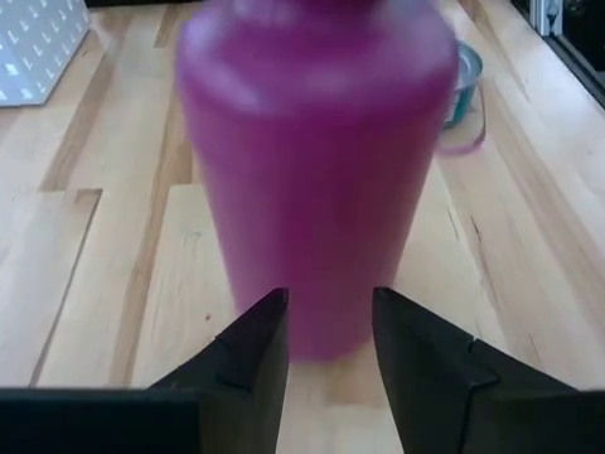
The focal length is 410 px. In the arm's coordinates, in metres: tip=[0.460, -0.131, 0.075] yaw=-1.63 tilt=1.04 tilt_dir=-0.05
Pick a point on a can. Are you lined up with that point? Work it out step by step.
Can: pixel (470, 69)
Spot straight below the gripper: (322, 404)
Offset right in the image ≈ 0.111 m
Offset up in the image ≈ 0.213 m
Image right, in the arm's axes = (cos(yaw), sin(yaw)) = (cos(-1.63), sin(-1.63)) = (-0.059, -0.998)
Image up, in the arm's axes = (-sin(yaw), cos(yaw)) = (0.998, -0.059)
Move = offset right × image right + offset up × image up = 0.111 × (-0.059, -0.998) + 0.213 × (0.998, -0.059) = (0.206, -0.123) m
Goal = tip + move = (0.460, -0.131) + (0.206, -0.123) = (0.666, -0.254) m
Length of the move = √(0.206² + (-0.123)²) = 0.240 m
Lined up (within 0.02 m)? 0.240 ≥ 0.02, so no
